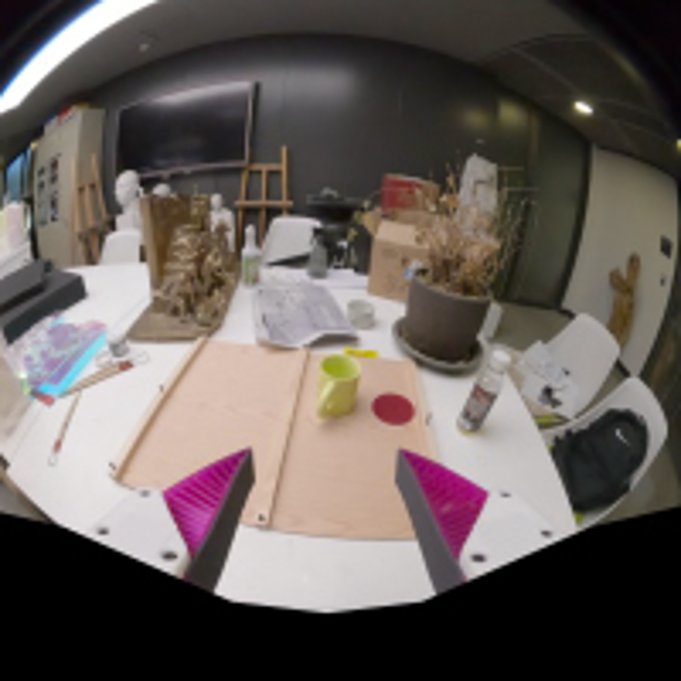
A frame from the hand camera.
Operator: what is distance of pixel (199, 335) to the camera
A rough figure will do. Reply in plain English.
Robot: It's about 728 mm away.
Operator: what is distance of pixel (178, 345) to the camera
A rough figure will do. Reply in plain English.
Robot: It's about 715 mm away.
Operator: what is distance of pixel (267, 165) to the camera
A rough figure will do. Reply in plain English.
Robot: It's about 2204 mm away.
